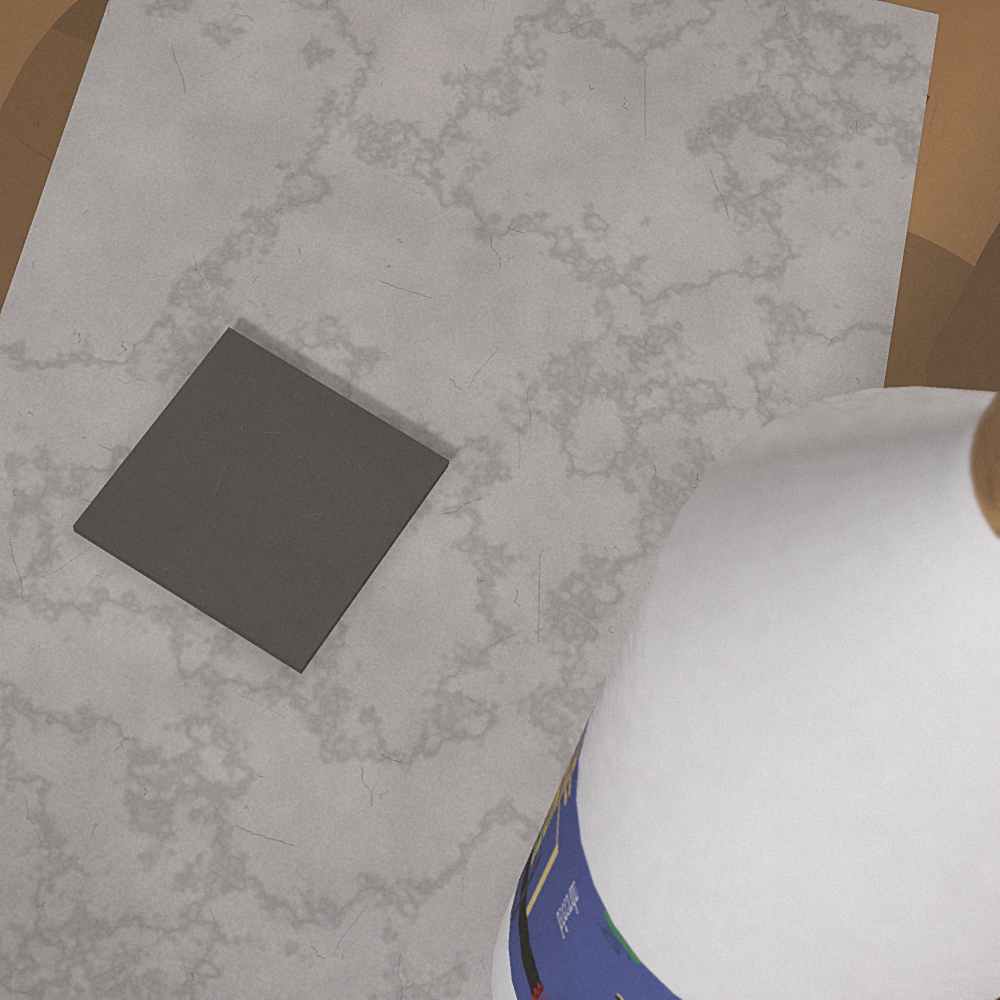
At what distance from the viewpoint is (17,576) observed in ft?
1.846

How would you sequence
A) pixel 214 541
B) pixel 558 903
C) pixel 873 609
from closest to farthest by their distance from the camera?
pixel 873 609 < pixel 558 903 < pixel 214 541

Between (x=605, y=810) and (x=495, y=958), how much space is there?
175mm

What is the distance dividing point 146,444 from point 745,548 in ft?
0.973

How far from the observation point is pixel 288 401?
0.586m

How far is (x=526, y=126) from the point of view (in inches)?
24.91

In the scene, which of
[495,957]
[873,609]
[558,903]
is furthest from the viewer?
[495,957]

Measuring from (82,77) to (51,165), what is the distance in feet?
0.098

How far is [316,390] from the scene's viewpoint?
588 mm

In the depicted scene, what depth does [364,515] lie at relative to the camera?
575 mm

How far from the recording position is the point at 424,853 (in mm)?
544

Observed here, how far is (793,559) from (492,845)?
26.3cm

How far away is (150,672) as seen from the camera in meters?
0.556

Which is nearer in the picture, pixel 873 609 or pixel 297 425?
pixel 873 609

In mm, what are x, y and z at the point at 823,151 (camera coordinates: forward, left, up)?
(639, -93, 100)

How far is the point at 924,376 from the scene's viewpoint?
613 mm

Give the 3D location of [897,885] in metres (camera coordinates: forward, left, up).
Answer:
(0.301, -0.054, -0.052)

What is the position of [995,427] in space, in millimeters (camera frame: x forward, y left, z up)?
(259, -58, 8)

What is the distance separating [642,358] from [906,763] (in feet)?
1.067

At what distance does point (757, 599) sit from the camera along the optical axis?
30.3 centimetres

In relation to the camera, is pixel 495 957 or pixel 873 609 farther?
pixel 495 957

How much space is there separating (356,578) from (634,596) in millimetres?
72

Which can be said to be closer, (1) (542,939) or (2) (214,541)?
(1) (542,939)
